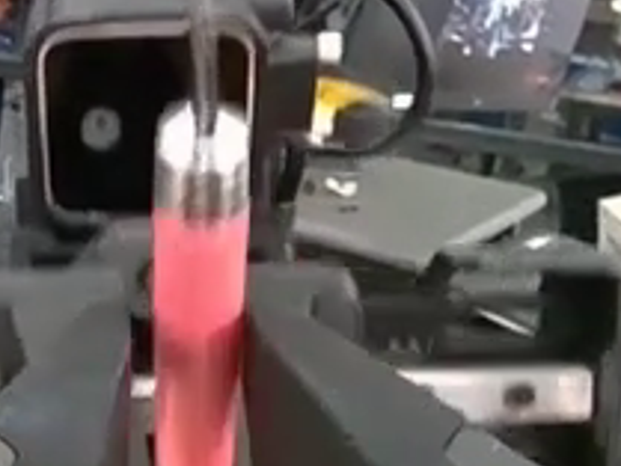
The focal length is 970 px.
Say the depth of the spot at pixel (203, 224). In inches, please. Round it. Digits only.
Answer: 4
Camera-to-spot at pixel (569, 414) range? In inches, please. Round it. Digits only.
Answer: 8
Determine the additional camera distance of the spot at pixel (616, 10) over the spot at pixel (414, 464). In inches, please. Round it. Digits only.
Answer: 142
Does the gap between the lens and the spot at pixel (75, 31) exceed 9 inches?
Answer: no
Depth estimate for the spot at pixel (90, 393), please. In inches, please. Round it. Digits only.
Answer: 3
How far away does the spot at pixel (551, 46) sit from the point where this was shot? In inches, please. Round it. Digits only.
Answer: 51
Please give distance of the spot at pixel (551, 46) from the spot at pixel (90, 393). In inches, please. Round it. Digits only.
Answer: 51
